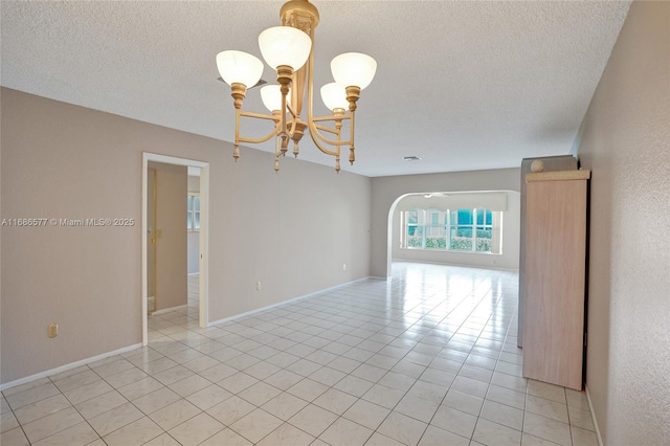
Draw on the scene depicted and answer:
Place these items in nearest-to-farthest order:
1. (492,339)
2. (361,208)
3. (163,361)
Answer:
(163,361) < (492,339) < (361,208)

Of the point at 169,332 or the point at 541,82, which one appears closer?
the point at 541,82

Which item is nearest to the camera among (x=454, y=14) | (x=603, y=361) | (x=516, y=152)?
(x=454, y=14)

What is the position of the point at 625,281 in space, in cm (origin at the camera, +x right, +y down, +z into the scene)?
(140, 28, 150)

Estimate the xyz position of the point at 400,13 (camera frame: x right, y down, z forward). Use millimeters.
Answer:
(318, -1020, 1519)

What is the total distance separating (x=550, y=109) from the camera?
9.34 feet

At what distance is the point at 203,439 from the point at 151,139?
3.00 m

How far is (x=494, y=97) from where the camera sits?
8.52ft

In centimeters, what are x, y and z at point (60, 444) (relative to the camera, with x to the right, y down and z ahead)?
(-174, 140, 197)

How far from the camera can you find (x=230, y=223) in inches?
172

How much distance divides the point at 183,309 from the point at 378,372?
11.5ft

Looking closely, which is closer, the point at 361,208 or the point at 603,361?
the point at 603,361

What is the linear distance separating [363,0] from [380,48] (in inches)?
17.3

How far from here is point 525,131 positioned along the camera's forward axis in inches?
139

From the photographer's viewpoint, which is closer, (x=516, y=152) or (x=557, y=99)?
(x=557, y=99)

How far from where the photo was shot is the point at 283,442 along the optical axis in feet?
6.58

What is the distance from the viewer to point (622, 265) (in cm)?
156

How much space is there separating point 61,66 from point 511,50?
296cm

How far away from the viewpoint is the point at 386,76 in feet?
7.29

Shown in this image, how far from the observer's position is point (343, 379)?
111 inches

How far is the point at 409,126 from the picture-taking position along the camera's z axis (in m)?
3.38

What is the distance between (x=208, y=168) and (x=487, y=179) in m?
5.08

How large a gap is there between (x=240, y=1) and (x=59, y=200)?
2.61 metres
